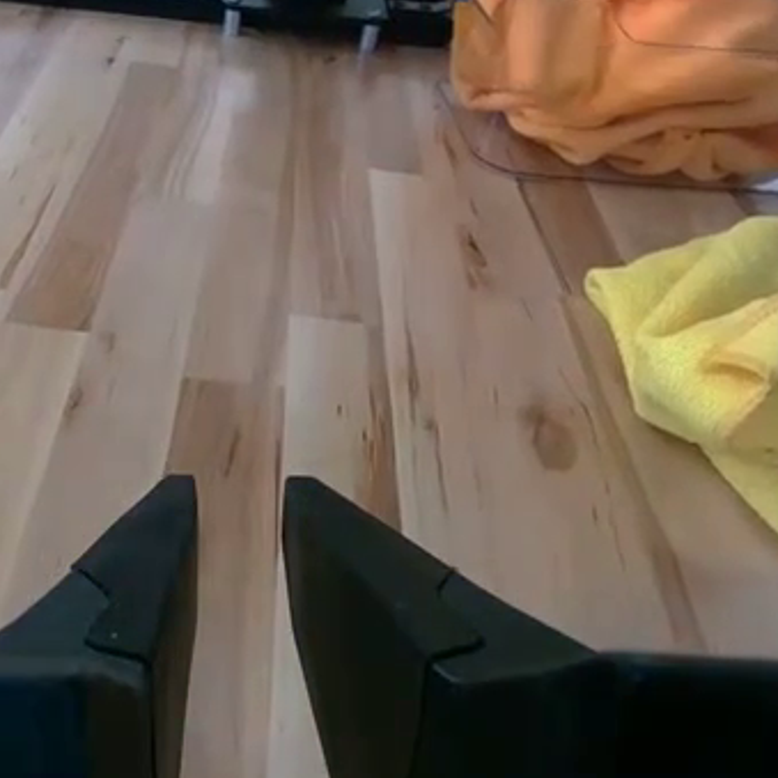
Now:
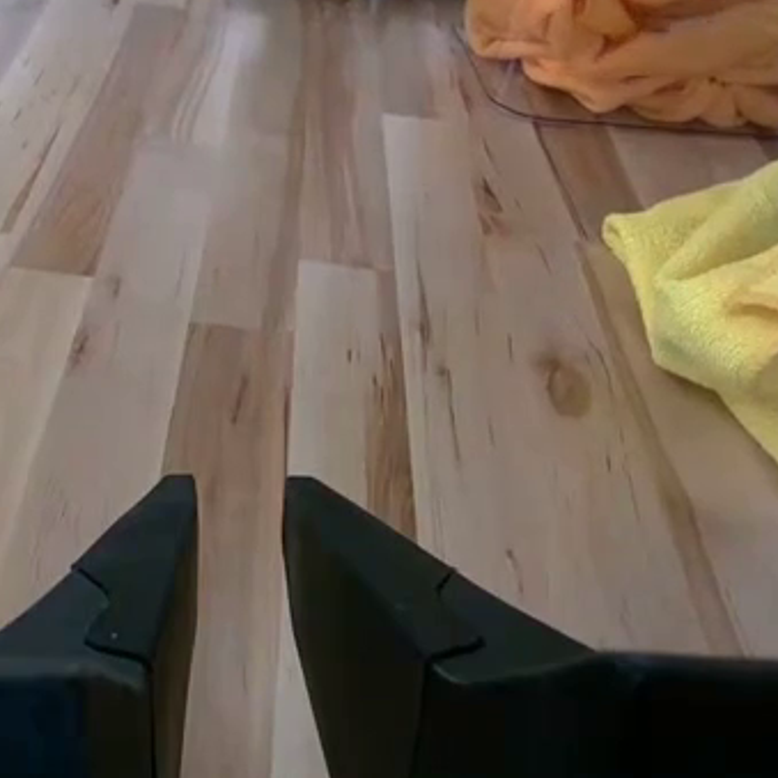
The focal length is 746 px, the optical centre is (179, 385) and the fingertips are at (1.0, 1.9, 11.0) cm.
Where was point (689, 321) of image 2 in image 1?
[668, 378]
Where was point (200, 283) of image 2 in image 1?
[193, 337]
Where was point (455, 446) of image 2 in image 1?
[443, 499]
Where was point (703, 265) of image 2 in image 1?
[681, 321]
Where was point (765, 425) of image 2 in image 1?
[747, 479]
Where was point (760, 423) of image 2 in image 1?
[742, 476]
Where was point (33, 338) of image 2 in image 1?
[29, 393]
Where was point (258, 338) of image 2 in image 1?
[249, 393]
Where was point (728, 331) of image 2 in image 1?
[705, 389]
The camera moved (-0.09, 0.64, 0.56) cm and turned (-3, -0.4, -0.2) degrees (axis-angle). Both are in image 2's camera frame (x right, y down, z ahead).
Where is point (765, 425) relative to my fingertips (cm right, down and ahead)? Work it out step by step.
In image 1: (747, 479)
Lens distortion: small
Corrected for the turn = (747, 479) rotated by (3, 0.4, 0.2) degrees = (752, 442)
Shift in y = 442 - 425 = 17 px
Pixels from centre = 442 - 385 = 57 px
Depth = (focal length * move down - pixels from centre * move ahead) / shift = (746 * 0.64 - 57 * 0.56) / 17 = (477.44 - 31.92) / 17 = 445.52 / 17 = 26.2 cm
Right of the camera ≈ 20.9 cm
Down from the camera ≈ 1.4 cm
Offset = (right, down, depth) - fingertips = (20.9, 1.4, 26.2) - (1.0, 1.9, 11.0) = (19.9, -0.5, 15.2) cm
Would the fingertips close on that exact spot? no
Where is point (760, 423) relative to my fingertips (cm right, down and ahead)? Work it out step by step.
In image 1: (742, 476)
Lens distortion: small
Corrected for the turn = (742, 476) rotated by (3, 0.4, 0.2) degrees = (747, 439)
Shift in y = 439 - 423 = 16 px
Pixels from centre = 439 - 385 = 54 px
Depth = (focal length * move down - pixels from centre * move ahead) / shift = (746 * 0.64 - 54 * 0.56) / 16 = (477.44 - 30.24) / 16 = 447.2 / 16 = 27.9 cm
Right of the camera ≈ 22.1 cm
Down from the camera ≈ 1.4 cm
Offset = (right, down, depth) - fingertips = (22.1, 1.4, 27.9) - (1.0, 1.9, 11.0) = (21.1, -0.5, 16.9) cm
Would the fingertips close on that exact spot? no
